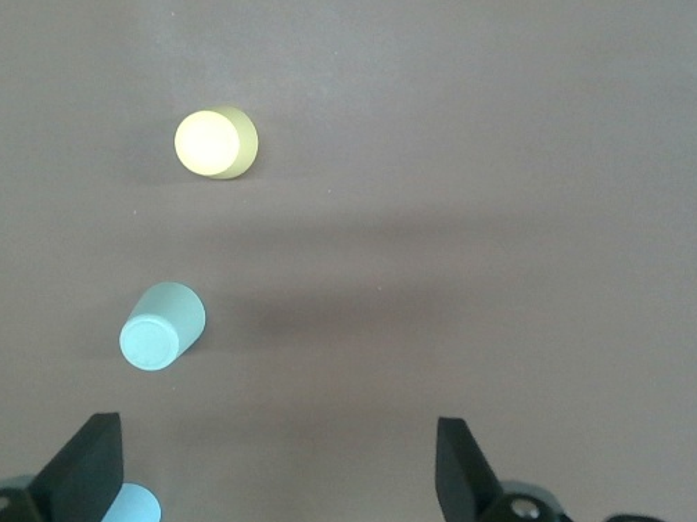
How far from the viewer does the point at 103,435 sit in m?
0.136

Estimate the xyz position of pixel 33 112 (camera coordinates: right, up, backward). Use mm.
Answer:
(-320, 151, -518)

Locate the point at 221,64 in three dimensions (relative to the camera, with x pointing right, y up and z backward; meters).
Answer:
(-0.128, 0.197, -0.520)

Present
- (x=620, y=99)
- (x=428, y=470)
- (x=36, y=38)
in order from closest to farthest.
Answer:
(x=36, y=38)
(x=620, y=99)
(x=428, y=470)

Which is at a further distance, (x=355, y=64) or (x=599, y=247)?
(x=599, y=247)

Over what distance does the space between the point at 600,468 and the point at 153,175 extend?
0.605m

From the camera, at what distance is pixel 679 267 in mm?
598

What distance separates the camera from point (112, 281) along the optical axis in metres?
0.564

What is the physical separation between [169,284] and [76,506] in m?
0.464

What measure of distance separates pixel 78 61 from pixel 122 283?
0.231 m

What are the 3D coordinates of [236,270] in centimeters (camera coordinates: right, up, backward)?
(-12.1, -1.0, -57.0)

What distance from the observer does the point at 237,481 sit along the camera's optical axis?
0.627 meters

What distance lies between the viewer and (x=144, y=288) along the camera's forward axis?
568mm

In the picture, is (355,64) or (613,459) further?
(613,459)

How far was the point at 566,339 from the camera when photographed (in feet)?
2.001

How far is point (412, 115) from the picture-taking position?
21.41 inches

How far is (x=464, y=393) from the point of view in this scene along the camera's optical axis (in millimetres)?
618

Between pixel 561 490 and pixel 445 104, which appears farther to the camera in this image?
pixel 561 490

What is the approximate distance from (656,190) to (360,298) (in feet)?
1.089

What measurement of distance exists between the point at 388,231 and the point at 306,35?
0.216m

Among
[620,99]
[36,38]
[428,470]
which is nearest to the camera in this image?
[36,38]

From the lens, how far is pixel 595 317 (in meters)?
0.606

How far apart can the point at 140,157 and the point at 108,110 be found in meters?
0.056
